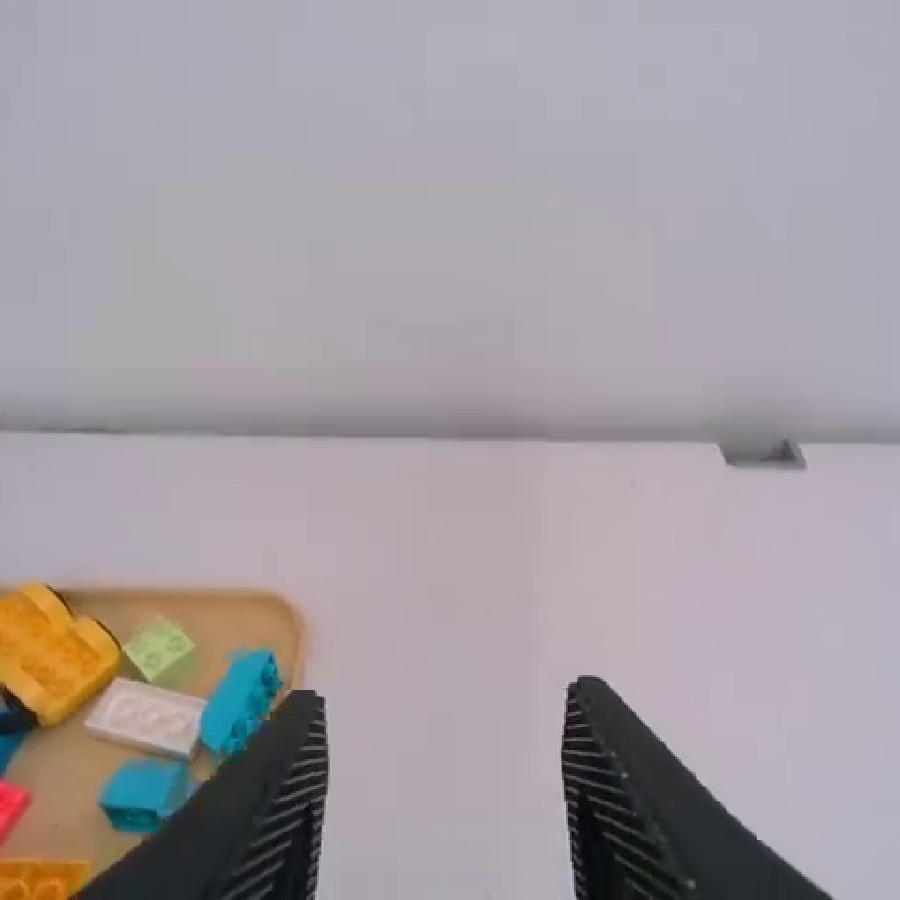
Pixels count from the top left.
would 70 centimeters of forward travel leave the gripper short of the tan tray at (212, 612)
No
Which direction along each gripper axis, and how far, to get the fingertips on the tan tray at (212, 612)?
Left: 15.0 centimeters, then down: 22.6 centimeters, then forward: 31.1 centimeters
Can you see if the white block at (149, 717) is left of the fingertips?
Yes
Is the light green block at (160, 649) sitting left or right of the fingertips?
Left
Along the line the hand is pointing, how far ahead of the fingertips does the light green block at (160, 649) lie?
26.8 centimeters
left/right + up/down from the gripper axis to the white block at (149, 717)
Left: 16.5 centimeters, then down: 23.7 centimeters
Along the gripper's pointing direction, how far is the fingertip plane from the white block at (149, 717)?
23.1 centimeters
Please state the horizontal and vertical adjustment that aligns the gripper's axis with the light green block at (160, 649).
Left: 16.9 centimeters, then down: 22.0 centimeters
